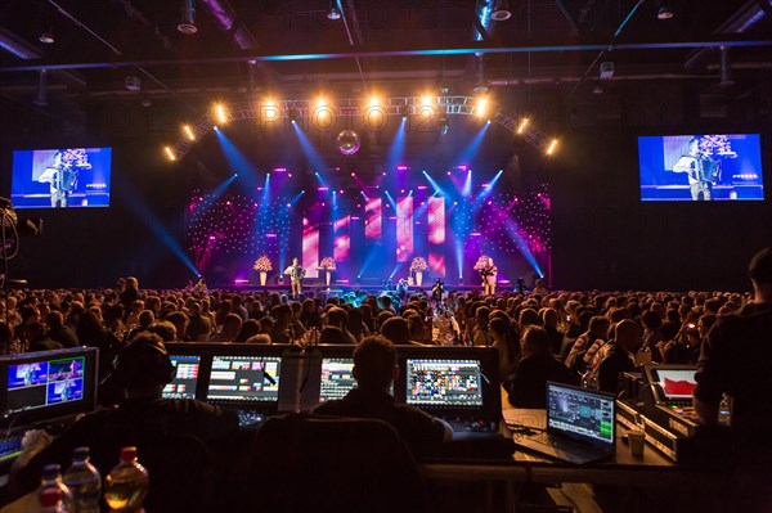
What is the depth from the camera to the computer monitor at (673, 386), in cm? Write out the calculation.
Edges: (644, 371), (696, 371)
True size across the line of sight ≈ 28.1 cm
Size in the image = 696 - 644 = 52 px
Focal length ≈ 540 px
Depth = focal length × true size / size in the image = 540 × 28.1 / 52 = 291.8 cm
